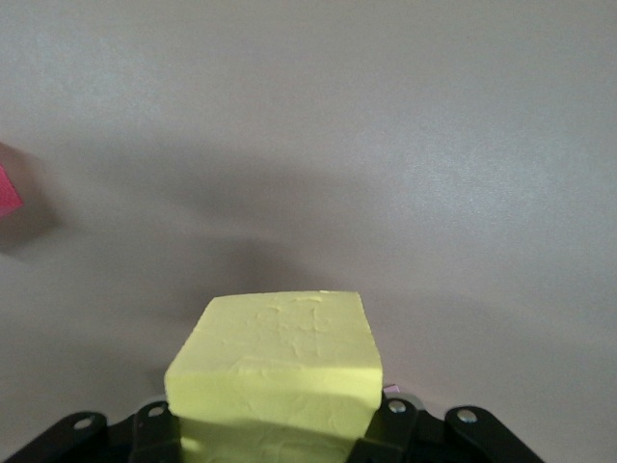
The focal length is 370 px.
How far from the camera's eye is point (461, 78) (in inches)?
9.74

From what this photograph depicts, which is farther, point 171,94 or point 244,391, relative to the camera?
point 171,94

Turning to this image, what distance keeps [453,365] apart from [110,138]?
0.307m

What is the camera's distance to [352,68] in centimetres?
25.2

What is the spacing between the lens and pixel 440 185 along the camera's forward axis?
0.259 metres

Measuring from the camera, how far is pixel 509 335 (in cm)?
27.1

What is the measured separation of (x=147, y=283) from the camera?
29.0 cm

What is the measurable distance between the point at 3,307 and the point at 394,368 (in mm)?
321

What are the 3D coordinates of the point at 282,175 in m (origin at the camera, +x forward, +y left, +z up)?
(0.268, 0.020, 0.042)

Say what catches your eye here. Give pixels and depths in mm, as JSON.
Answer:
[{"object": "yellow cube", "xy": [281, 347], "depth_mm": 119}]

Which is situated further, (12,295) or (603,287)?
(12,295)

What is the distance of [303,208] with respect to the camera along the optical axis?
0.270 meters

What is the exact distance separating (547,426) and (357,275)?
0.607ft

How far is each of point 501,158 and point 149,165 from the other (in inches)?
9.86

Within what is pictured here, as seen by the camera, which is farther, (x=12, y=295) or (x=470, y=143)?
(x=12, y=295)

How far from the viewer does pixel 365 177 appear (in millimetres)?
263

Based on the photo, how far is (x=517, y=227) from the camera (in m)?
0.259

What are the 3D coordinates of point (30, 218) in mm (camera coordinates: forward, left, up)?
(290, 220, 11)
